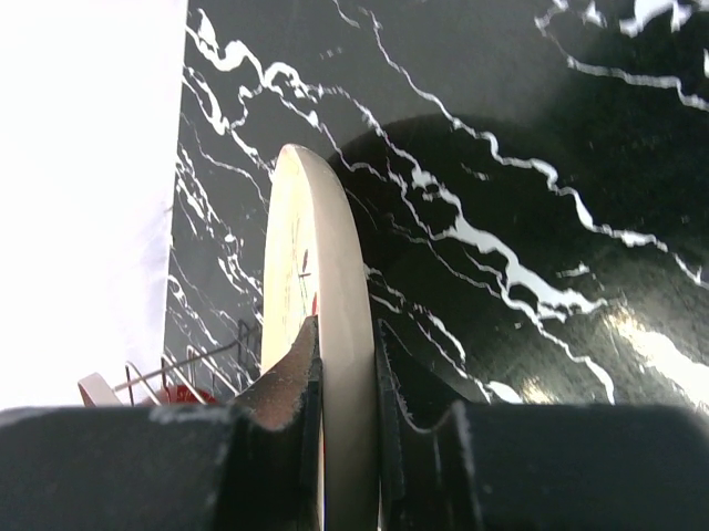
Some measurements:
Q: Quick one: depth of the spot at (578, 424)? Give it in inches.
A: 1.3 in
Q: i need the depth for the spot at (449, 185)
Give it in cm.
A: 18.1 cm
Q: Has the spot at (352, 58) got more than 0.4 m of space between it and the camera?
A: no
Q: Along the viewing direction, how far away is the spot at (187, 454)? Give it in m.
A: 0.032 m
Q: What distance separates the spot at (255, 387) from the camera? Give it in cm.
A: 8.7 cm
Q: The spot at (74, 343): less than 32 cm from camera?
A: no
